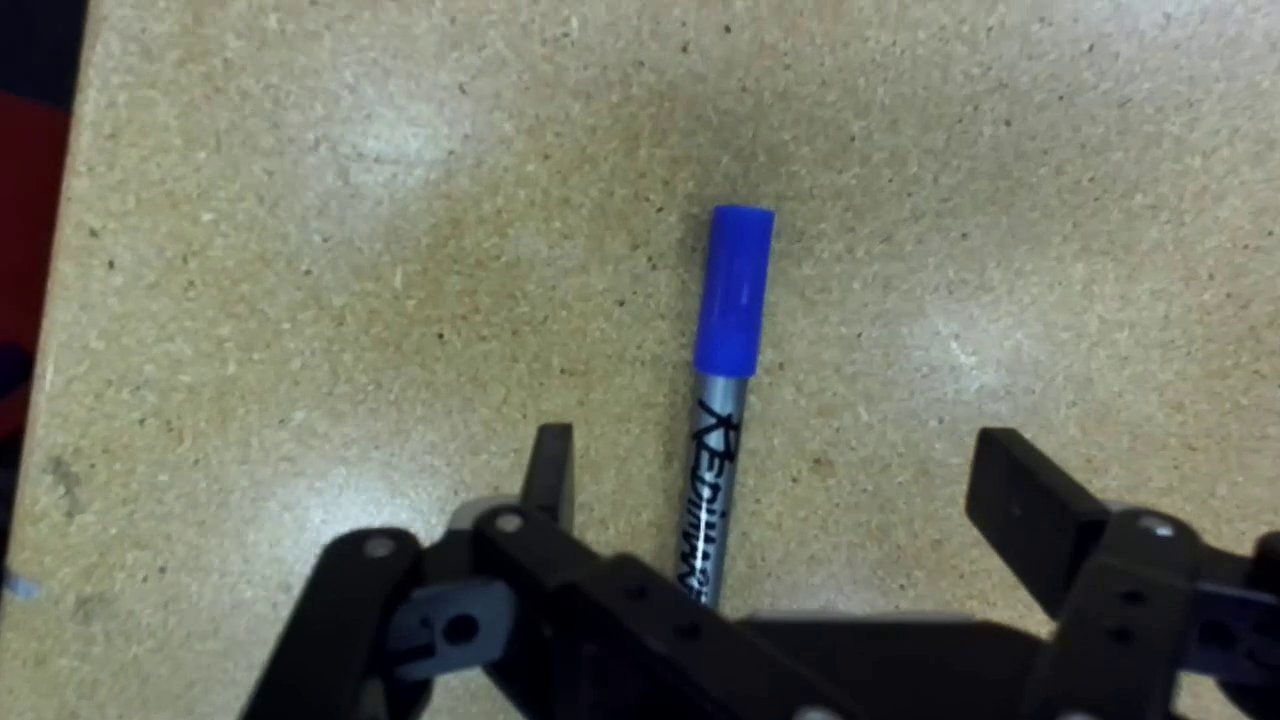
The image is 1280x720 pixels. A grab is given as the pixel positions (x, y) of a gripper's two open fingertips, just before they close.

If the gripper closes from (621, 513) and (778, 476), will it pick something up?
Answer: Yes

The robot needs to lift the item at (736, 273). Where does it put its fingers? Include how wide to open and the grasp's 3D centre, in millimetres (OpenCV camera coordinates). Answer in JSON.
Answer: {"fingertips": [[650, 396], [776, 404]], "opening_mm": 39, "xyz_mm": [23, 11, 225]}

